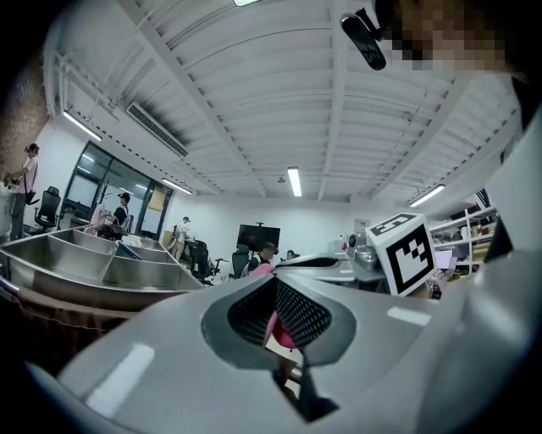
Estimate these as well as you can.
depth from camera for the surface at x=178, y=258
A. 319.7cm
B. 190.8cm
A
